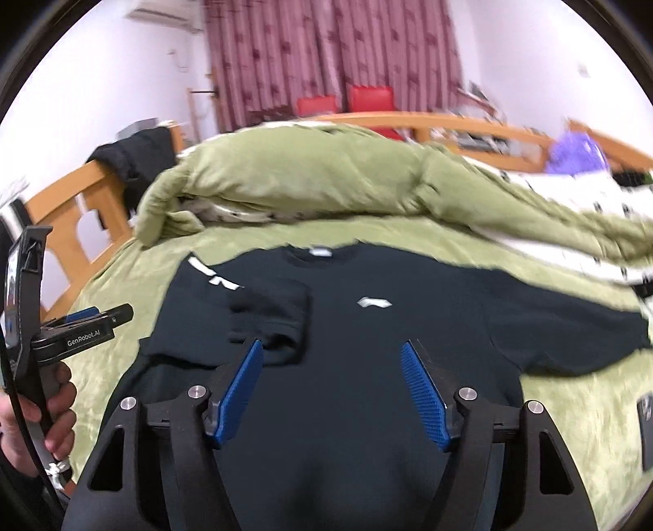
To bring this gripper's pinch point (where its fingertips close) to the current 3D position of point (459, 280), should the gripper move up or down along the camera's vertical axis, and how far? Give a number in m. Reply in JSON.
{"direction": "up", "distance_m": 0.033}

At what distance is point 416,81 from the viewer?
1.642 meters

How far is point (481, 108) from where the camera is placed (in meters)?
1.366

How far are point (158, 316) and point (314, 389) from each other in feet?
0.957

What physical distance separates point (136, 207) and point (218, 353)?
0.861m

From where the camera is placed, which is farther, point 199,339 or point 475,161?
point 475,161

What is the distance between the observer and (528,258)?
0.436 meters

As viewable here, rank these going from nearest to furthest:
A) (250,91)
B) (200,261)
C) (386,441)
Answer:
(386,441), (200,261), (250,91)

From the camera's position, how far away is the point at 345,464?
0.202 meters

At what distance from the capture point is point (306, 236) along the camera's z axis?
1.931 ft

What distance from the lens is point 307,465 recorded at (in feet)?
0.669

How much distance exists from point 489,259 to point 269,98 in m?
2.295

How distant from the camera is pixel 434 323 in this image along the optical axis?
0.338m

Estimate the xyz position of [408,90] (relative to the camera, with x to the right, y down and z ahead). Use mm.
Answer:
(682, -1673, 1707)

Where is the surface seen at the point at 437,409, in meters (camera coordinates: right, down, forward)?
(0.034, 0.042, 0.069)

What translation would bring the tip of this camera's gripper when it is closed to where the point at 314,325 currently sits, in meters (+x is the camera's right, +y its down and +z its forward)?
(-0.026, 0.032, 0.233)

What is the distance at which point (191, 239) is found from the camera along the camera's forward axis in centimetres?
68.9

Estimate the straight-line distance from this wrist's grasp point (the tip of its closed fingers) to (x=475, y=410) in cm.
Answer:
8.1

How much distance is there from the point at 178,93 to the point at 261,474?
8.548ft

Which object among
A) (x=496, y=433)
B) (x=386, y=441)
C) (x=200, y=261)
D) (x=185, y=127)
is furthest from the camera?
(x=185, y=127)

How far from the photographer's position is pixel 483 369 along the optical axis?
259 millimetres

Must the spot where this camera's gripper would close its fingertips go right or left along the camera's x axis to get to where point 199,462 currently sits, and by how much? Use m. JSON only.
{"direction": "left", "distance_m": 0.035}

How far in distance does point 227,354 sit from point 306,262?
23.6 cm

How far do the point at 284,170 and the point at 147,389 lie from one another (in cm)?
55.1

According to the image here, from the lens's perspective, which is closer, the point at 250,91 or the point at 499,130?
the point at 499,130

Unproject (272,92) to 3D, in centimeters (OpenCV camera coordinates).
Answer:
(-53.4, -168.7, 178.5)

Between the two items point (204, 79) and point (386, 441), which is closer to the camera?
point (386, 441)
